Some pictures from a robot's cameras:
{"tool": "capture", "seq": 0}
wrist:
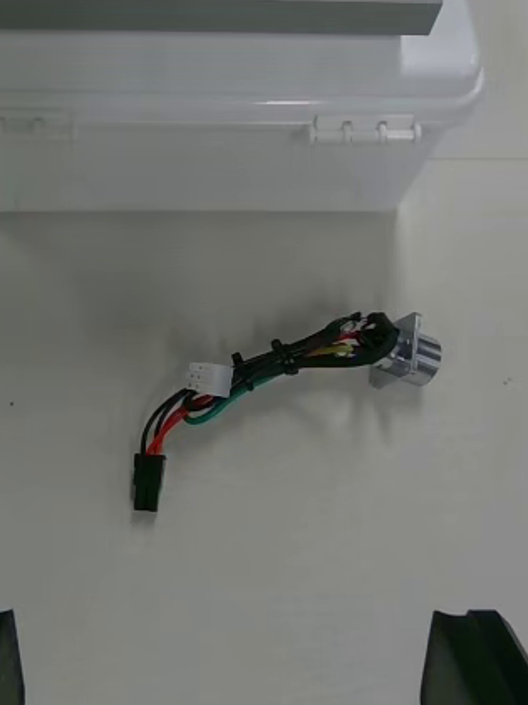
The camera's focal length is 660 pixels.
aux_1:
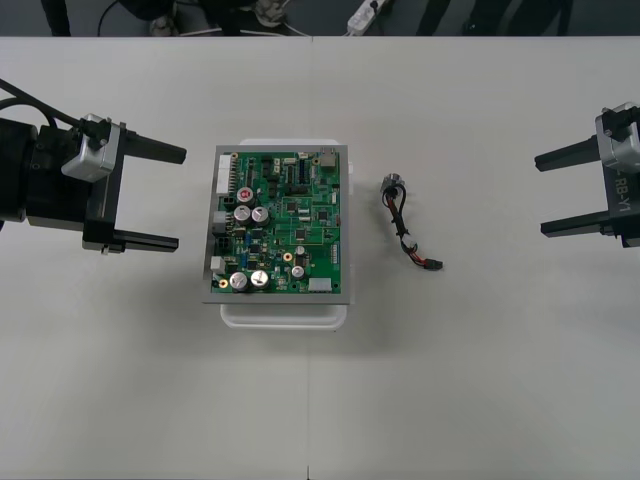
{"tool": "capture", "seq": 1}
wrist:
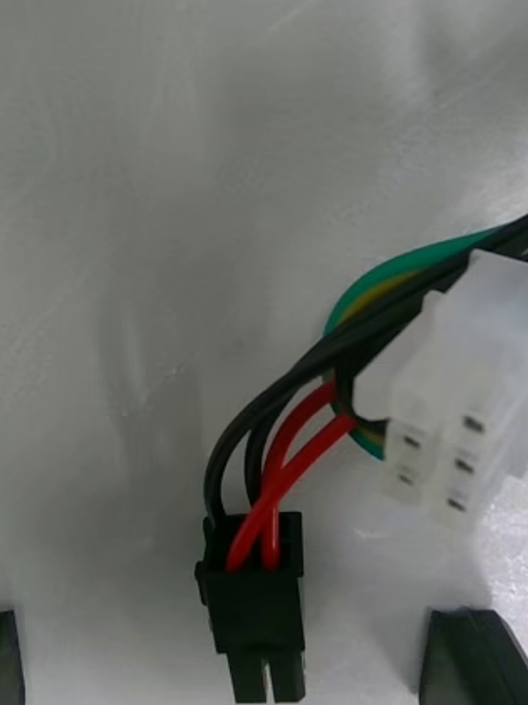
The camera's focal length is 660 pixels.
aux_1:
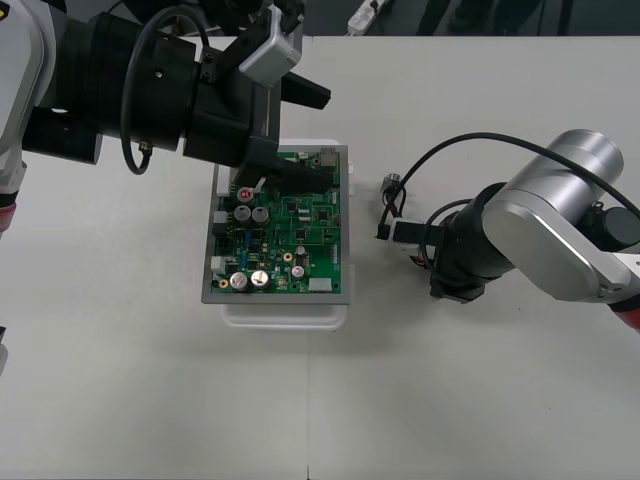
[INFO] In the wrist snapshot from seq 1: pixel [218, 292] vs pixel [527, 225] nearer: pixel [527, 225]
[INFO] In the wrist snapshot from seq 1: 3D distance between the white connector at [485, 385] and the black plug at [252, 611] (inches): 2
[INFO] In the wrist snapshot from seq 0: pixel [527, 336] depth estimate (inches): 14
